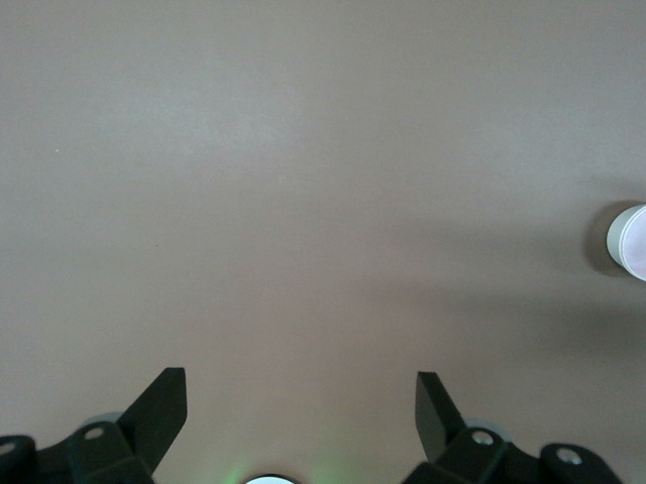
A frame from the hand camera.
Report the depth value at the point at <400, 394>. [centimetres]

Roughly 66.1 cm from the viewpoint.

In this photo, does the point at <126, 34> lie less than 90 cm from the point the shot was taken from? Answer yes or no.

Yes.

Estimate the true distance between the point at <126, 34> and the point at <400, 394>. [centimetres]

Around 70.6 cm, point to point.

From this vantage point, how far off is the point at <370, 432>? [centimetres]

Somewhere near 67.6 cm.

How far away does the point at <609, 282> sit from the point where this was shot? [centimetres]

It's roughly 61.4 cm from the lens.

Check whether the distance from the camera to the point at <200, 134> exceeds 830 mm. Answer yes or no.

No.

